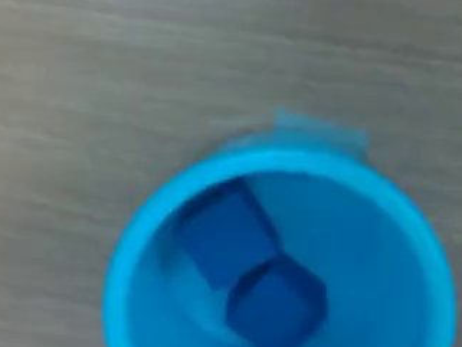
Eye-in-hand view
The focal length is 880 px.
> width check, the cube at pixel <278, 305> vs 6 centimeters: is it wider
No
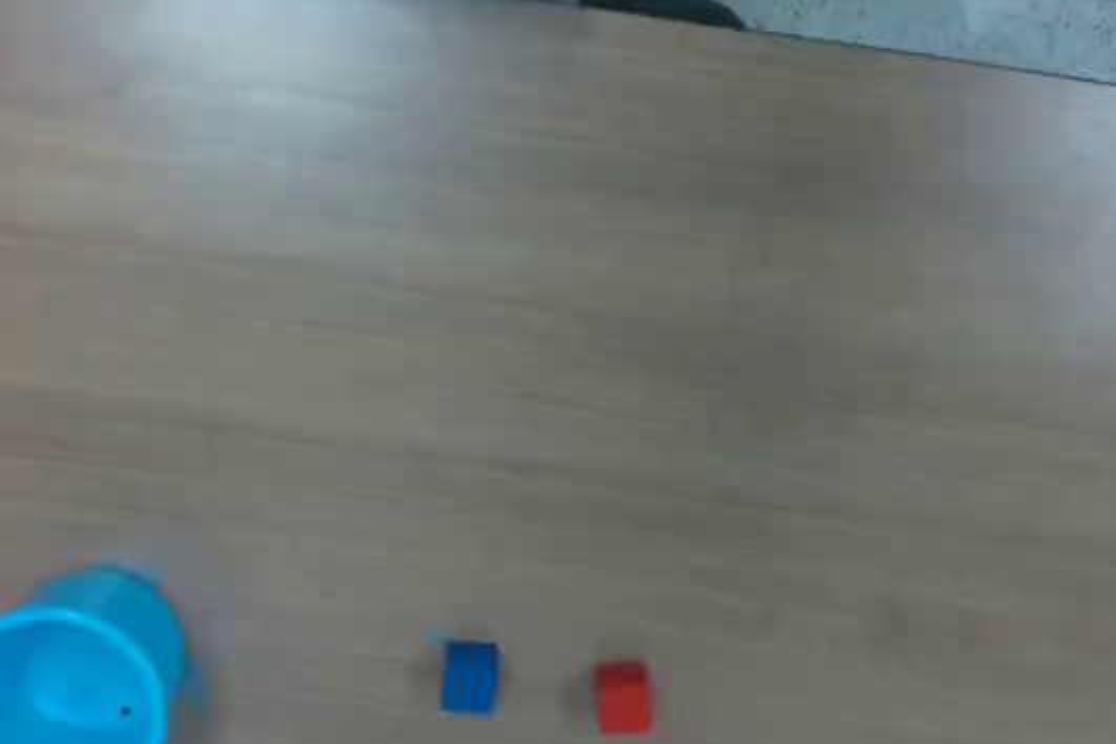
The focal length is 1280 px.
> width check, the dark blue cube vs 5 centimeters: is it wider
No
